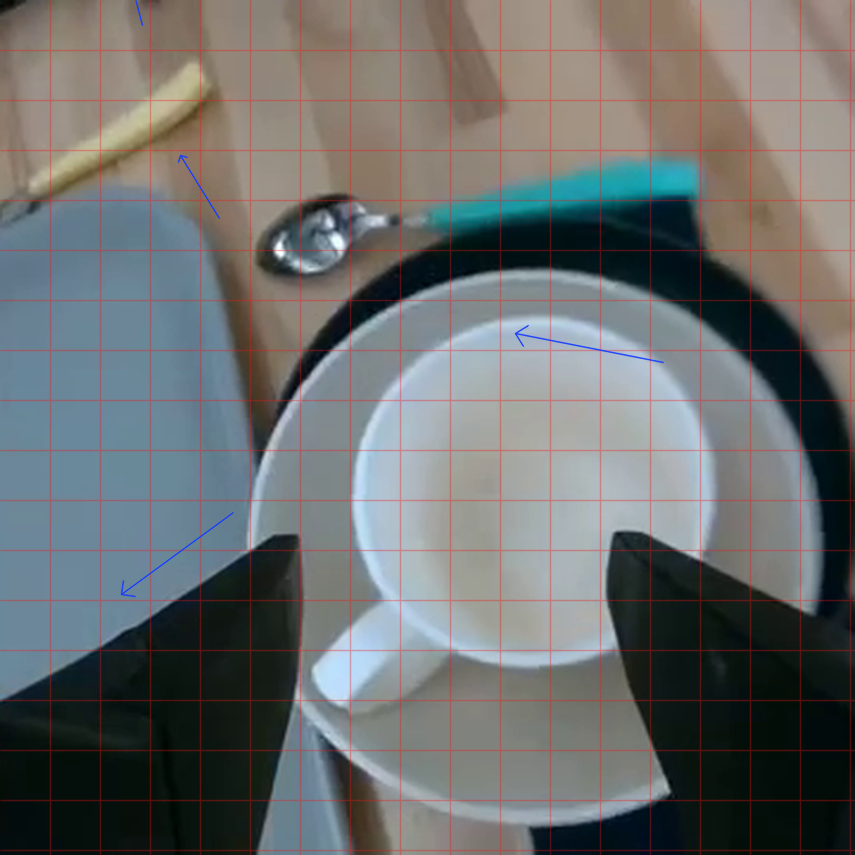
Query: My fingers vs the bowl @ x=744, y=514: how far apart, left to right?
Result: 8.5 cm right
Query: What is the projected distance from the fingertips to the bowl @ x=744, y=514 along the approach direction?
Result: ~9.2 cm
